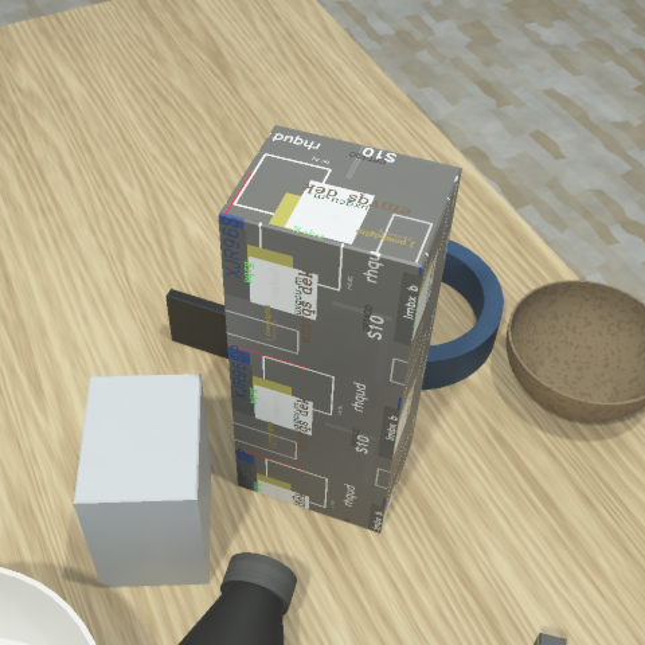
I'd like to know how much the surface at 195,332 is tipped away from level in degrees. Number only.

90

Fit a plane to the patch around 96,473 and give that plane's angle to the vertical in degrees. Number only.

90

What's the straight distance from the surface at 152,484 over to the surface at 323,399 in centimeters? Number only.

8

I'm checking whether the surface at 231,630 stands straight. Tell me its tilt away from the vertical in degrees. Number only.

70

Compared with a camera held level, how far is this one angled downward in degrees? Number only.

49

